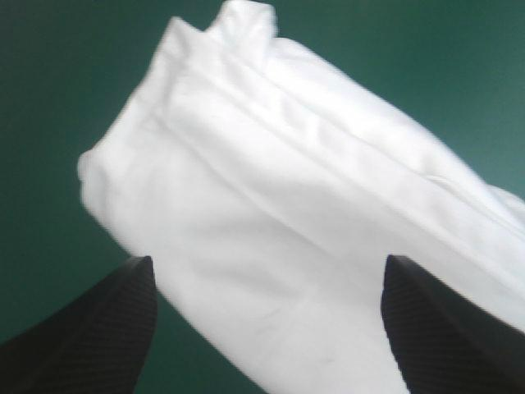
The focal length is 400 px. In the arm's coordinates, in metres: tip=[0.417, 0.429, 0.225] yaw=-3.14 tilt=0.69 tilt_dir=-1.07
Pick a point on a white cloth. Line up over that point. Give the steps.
White cloth: at (268, 182)
Spot straight below the gripper: (340, 280)
Error right in the image ≈ -0.042 m
Error up in the image ≈ 0.058 m
Image right, in the arm's axes = (cos(yaw), sin(yaw)) = (cos(-3.14), sin(-3.14)) = (-1.000, -0.002)
Image up, in the arm's axes = (-sin(yaw), cos(yaw)) = (0.002, -1.000)
Move = error right * image right + error up * image up = -0.042 * (-1.000, -0.002) + 0.058 * (0.002, -1.000) = (0.042, -0.058) m
Goal = tip + move = (0.417, 0.429) + (0.042, -0.058) = (0.459, 0.371) m
Distance to move = sqrt(0.042^2 + (-0.058)^2) = 0.072 m
Lined up before moving (within 0.02 m)? 0.072 >= 0.02, so no
